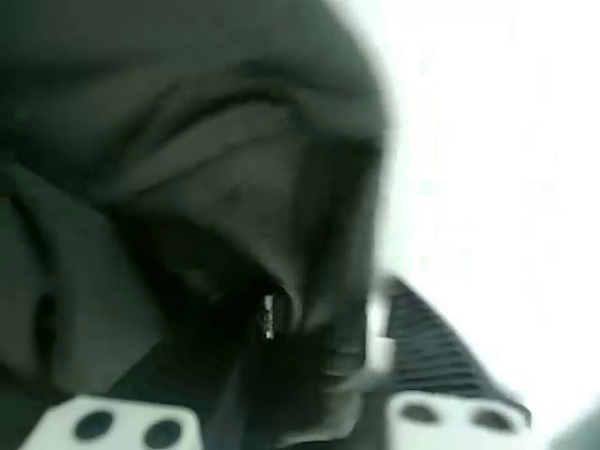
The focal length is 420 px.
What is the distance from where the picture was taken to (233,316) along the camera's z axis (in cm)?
11.0

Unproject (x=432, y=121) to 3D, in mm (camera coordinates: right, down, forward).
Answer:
(31, -26, 105)

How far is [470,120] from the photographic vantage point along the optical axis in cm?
10.4

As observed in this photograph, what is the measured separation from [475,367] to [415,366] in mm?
13

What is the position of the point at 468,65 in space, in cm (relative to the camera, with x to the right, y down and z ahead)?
(3.7, -3.7, 9.9)

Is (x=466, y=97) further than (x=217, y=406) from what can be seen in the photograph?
Yes

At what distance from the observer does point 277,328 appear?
12.4cm

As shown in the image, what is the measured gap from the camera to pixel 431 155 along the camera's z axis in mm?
108

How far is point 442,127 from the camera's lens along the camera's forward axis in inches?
4.14

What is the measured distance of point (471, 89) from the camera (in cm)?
10.1

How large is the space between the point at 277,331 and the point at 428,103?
2.95 inches

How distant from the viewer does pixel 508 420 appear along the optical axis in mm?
74

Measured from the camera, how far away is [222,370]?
9.0cm

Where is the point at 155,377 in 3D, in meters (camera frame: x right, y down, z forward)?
(-0.031, 0.031, 0.086)

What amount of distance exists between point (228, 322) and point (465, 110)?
0.079 meters

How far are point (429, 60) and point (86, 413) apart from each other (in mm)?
100

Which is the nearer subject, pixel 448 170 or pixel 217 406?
pixel 217 406

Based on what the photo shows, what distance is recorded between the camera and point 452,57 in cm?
9.8

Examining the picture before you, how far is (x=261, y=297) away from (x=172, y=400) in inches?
1.68
